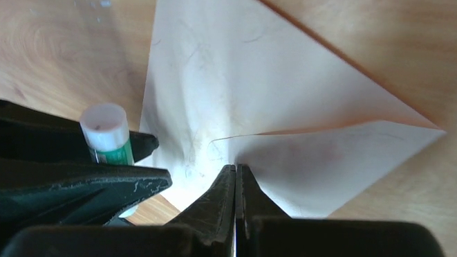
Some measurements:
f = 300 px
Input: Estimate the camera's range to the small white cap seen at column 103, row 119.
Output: around 13.1 centimetres
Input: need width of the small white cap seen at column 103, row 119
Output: around 1.9 centimetres
